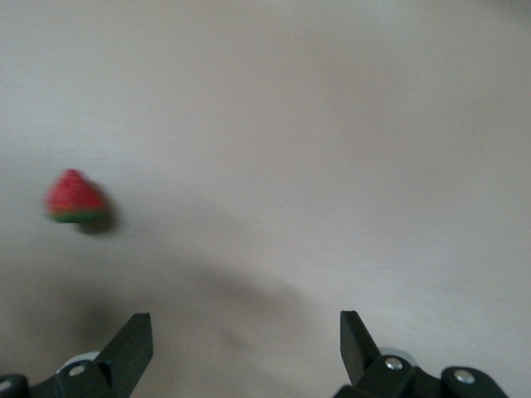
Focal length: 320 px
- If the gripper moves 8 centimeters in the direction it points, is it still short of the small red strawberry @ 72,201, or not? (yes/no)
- no
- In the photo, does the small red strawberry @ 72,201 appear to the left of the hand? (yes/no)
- yes
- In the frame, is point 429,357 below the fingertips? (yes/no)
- yes
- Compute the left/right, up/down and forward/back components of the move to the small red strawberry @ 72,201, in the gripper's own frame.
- 11.7 centimeters left / 5.4 centimeters up / 5.3 centimeters forward
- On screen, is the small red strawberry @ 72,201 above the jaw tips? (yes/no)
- yes
